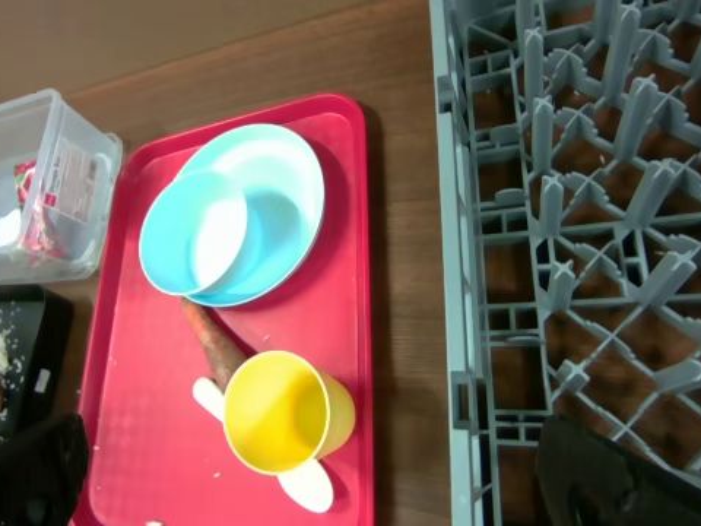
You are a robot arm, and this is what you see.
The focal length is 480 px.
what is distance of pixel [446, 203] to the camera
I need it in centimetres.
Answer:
I'd say 28.4 centimetres.
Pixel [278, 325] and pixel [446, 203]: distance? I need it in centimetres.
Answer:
Just about 19.4 centimetres.
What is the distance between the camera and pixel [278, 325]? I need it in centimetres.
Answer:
40.9 centimetres from the camera.
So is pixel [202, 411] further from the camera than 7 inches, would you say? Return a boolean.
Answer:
true
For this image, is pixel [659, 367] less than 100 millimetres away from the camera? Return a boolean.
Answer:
false
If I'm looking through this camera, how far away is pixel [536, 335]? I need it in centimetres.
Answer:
32.7 centimetres or so.
